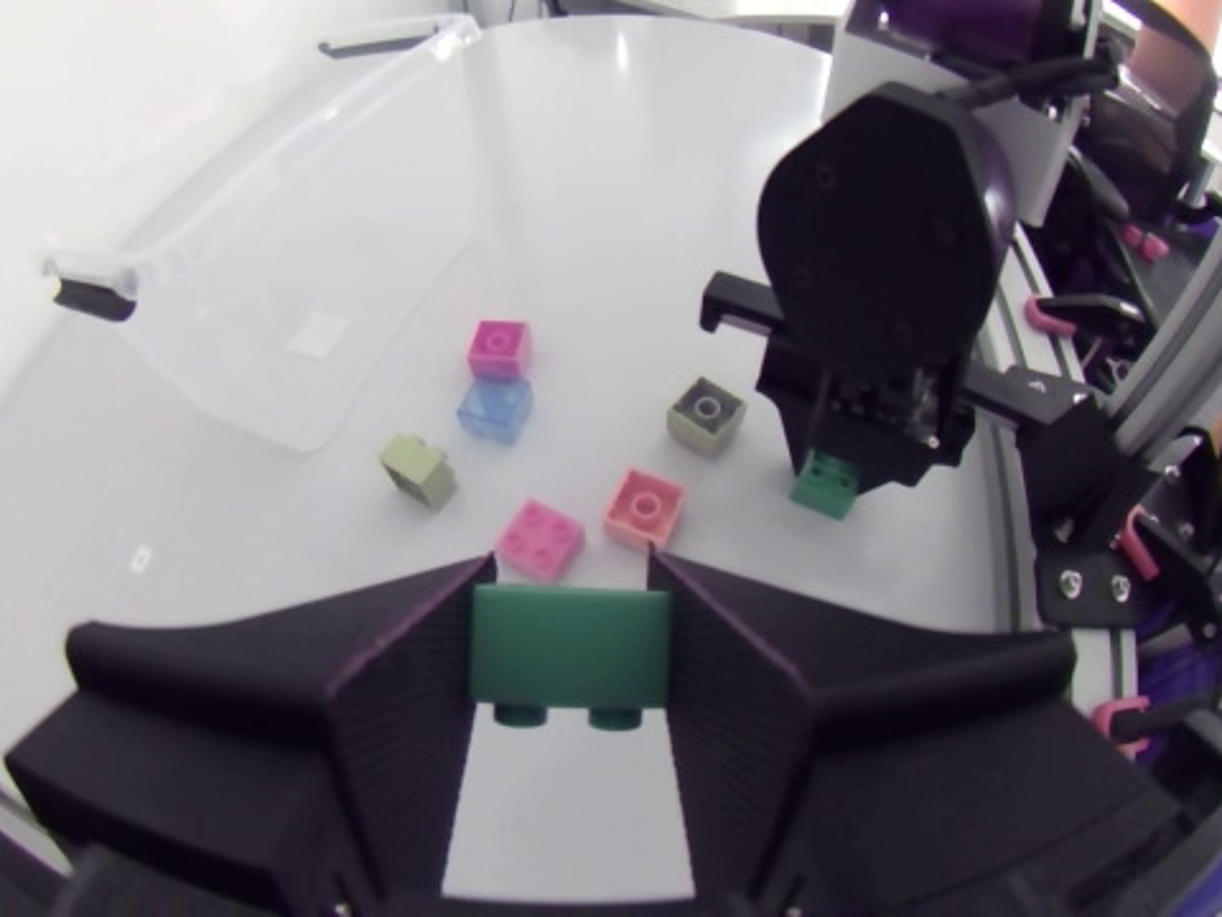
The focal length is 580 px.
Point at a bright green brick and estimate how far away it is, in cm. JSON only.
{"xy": [571, 653], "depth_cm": 8.9}
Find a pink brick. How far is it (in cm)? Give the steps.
Pixel: (538, 538)
Endpoints: (512, 523), (570, 564)
Size in the image = √((570 - 512)² + (564 - 523)²) = 71 px
Actual size ≈ 3.4 cm
Distance = focal length · actual size / size in the image = 580 · 3.4 / 71 = 27.8 cm
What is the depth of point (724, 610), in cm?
6.7
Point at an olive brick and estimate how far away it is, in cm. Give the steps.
Pixel: (418, 464)
Endpoints: (384, 445), (452, 490)
Size in the image = √((452 - 384)² + (490 - 445)²) = 82 px
Actual size ≈ 4.3 cm
Distance = focal length · actual size / size in the image = 580 · 4.3 / 82 = 30.4 cm
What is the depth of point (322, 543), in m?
0.295
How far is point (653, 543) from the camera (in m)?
0.261
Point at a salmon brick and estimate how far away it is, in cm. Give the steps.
Pixel: (642, 505)
Endpoints: (627, 546), (661, 477)
Size in the image = √((661 - 627)² + (546 - 477)²) = 77 px
Actual size ≈ 3.8 cm
Distance = focal length · actual size / size in the image = 580 · 3.8 / 77 = 28.6 cm
